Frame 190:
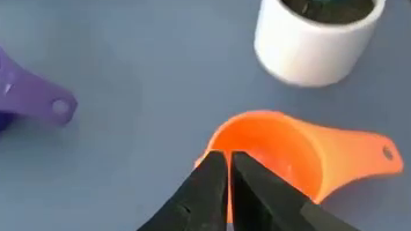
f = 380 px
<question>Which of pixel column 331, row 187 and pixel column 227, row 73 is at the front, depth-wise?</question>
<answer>Pixel column 331, row 187, by the look of it.</answer>
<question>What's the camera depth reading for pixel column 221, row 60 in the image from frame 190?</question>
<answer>It's 0.356 m away.</answer>
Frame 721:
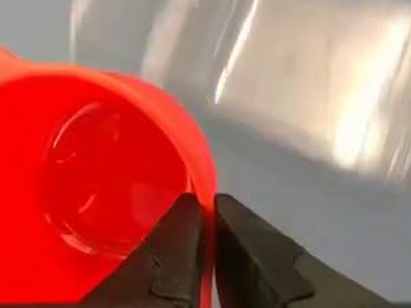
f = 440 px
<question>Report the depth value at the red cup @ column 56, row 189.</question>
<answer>0.146 m.</answer>
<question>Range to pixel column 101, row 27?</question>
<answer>About 0.349 m from the camera.</answer>
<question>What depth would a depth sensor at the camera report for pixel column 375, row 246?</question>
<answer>Approximately 0.315 m.</answer>
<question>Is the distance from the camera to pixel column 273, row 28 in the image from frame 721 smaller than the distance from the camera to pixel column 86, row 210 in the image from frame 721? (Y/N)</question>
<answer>N.</answer>
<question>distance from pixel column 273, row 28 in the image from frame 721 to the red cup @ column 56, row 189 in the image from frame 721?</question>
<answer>The distance is about 0.246 m.</answer>
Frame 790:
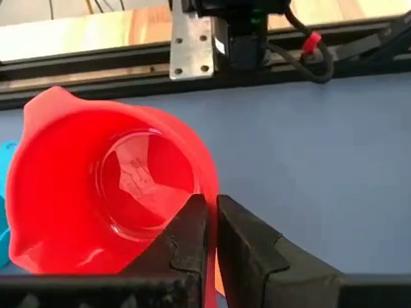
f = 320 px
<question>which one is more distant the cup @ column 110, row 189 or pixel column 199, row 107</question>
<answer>Pixel column 199, row 107 is deeper.</answer>
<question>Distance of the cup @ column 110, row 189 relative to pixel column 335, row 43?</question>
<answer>Approximately 0.343 m.</answer>
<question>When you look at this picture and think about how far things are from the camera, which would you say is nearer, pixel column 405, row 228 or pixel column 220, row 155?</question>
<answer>Pixel column 405, row 228, I think.</answer>
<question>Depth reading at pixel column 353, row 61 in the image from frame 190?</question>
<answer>Maybe 0.332 m.</answer>
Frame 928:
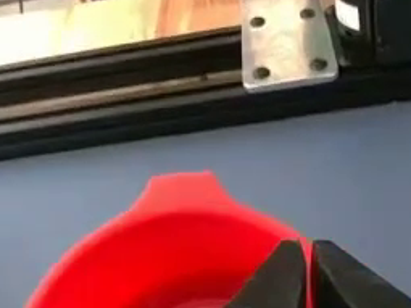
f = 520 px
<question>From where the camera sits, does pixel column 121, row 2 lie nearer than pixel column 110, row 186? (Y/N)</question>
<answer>N.</answer>
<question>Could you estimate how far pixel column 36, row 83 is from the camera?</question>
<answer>Close to 0.341 m.</answer>
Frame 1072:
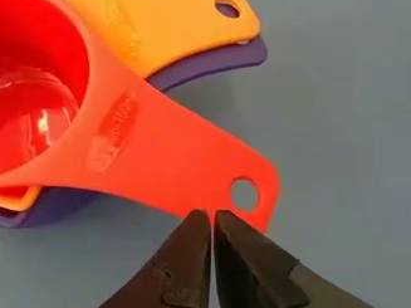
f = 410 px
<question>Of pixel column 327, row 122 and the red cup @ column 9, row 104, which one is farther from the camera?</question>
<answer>It's pixel column 327, row 122.</answer>
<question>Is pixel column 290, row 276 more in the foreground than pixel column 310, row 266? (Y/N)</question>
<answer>Y.</answer>
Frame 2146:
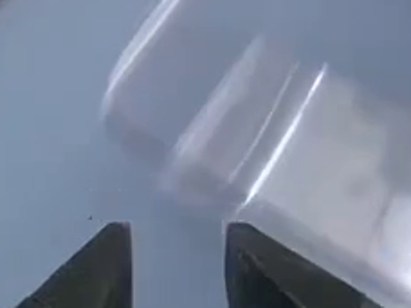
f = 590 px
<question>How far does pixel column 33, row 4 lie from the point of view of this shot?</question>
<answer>It's 0.409 m away.</answer>
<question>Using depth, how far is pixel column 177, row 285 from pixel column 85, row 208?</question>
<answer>~0.072 m</answer>
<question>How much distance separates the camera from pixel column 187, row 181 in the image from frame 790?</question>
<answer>About 0.144 m.</answer>
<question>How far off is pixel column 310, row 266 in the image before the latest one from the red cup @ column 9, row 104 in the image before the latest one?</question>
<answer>Close to 0.135 m.</answer>
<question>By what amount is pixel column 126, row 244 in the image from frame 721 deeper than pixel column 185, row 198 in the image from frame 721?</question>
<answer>0.047 m more distance.</answer>
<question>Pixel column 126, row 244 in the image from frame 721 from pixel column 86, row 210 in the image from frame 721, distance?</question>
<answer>Roughly 0.018 m in a straight line.</answer>
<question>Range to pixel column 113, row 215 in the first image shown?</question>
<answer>About 0.276 m from the camera.</answer>
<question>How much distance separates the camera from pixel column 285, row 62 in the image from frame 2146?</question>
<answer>Pixel column 285, row 62 in the image from frame 2146 sits about 0.390 m away.</answer>
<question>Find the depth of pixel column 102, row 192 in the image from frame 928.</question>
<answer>About 0.272 m.</answer>
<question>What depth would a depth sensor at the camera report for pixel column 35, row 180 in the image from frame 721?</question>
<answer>I'd say 0.144 m.</answer>
